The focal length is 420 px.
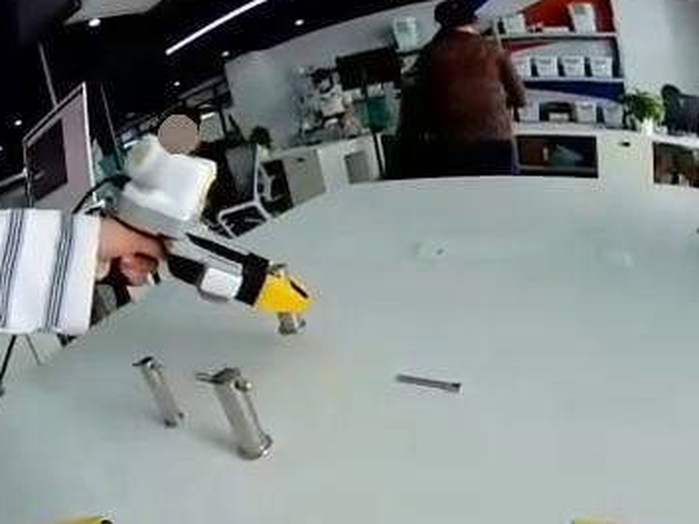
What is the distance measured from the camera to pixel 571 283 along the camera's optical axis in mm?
423

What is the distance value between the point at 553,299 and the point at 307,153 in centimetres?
333.9

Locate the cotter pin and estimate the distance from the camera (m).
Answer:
[429,382], 0.310 m

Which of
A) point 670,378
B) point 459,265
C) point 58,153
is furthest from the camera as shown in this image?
point 58,153

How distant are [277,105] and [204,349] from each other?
586.6 centimetres

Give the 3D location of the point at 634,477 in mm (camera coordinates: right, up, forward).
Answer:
(173, -115, 181)

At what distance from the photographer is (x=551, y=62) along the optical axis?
4178mm

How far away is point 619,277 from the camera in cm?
41.7

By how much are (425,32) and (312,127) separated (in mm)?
2015

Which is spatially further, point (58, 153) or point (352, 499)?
point (58, 153)

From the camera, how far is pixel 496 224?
2.173 feet

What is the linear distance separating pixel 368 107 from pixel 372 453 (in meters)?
4.300

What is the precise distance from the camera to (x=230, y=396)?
0.802 feet

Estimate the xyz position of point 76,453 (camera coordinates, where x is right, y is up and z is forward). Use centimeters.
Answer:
(-24.6, -16.2, 28.7)

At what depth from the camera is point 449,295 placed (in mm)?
445

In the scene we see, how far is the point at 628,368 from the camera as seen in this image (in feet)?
0.896

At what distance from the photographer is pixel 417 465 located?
0.764 feet

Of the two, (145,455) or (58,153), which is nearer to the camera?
(145,455)
